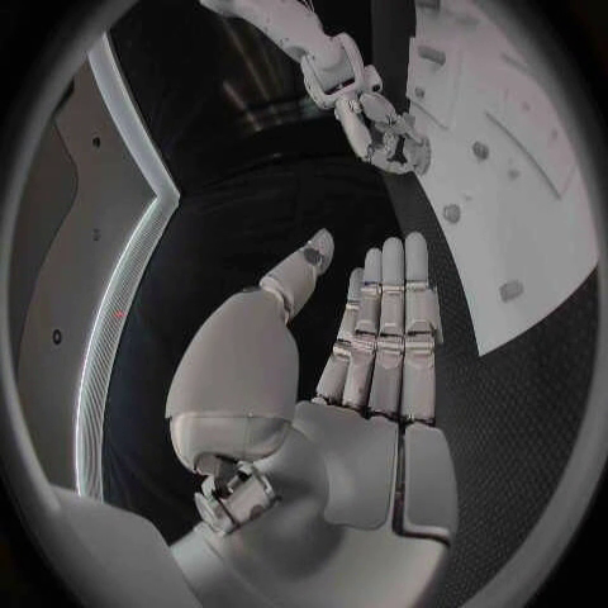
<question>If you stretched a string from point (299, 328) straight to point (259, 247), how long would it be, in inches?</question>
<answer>17.8 inches</answer>
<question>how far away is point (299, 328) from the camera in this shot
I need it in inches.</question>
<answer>25.1 inches</answer>
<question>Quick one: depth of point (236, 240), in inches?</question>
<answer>36.5 inches</answer>
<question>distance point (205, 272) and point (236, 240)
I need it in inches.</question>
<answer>9.1 inches</answer>
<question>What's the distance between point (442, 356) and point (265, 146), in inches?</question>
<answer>58.8 inches</answer>
